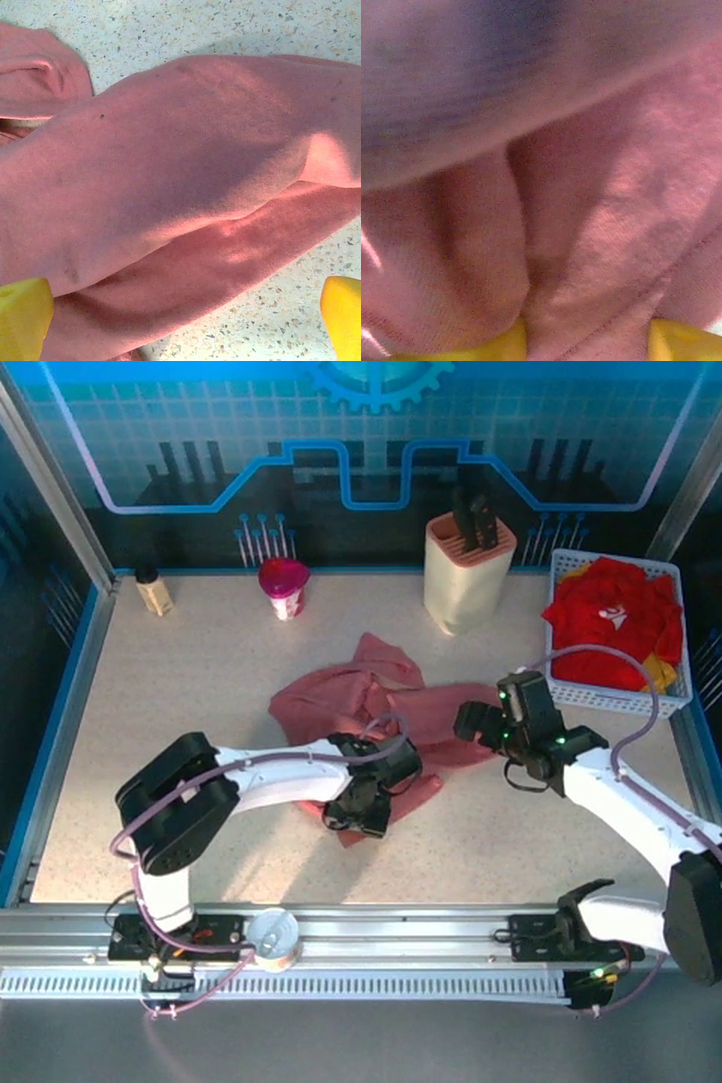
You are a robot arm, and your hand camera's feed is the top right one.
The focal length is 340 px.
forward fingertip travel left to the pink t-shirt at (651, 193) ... 0.6 cm
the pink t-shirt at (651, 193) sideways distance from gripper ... 1.5 cm to the right
